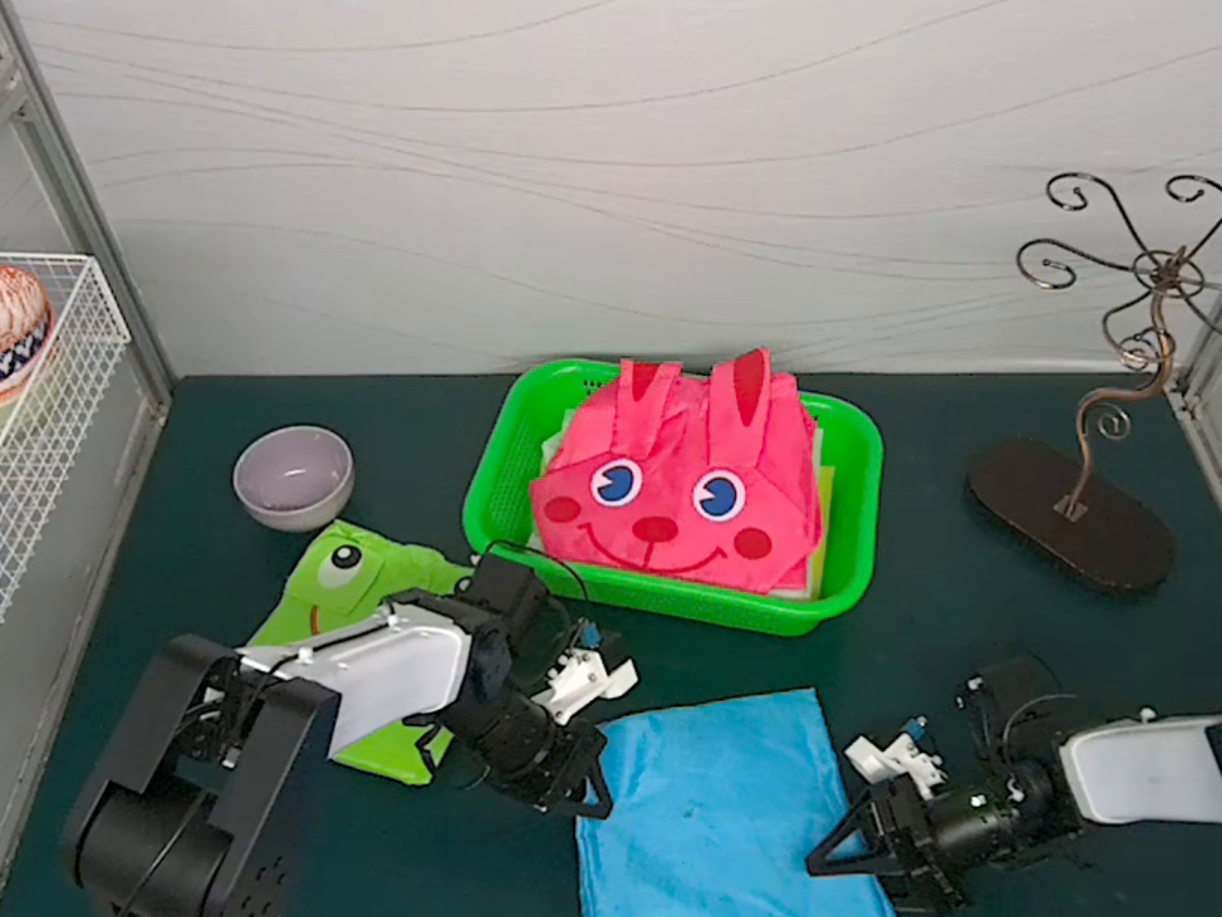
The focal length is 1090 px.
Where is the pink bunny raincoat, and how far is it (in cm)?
(711, 477), 103.6 cm
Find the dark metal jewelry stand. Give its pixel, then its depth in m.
(1039, 507), 1.106 m
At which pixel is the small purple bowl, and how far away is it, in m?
(292, 479), 1.106 m
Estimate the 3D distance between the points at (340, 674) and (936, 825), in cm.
47.2
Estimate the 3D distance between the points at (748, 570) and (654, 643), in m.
0.110
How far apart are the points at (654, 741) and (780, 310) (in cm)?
52.0
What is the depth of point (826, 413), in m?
1.089
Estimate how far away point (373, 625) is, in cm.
64.6
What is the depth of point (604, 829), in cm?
88.5
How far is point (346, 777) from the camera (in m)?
0.936
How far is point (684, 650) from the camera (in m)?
1.057
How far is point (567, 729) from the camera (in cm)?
83.2
